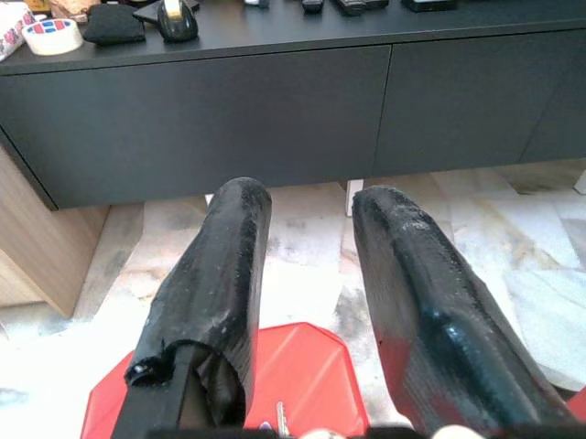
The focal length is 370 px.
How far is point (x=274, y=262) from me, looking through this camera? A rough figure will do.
103 cm
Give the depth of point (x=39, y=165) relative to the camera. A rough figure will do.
80 cm
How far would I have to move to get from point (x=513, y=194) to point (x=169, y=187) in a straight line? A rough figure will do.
105 cm
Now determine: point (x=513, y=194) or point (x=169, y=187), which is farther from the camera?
point (x=513, y=194)
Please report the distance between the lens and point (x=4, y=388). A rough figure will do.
82 cm
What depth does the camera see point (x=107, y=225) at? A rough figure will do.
116 cm
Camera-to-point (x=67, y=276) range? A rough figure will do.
93 cm
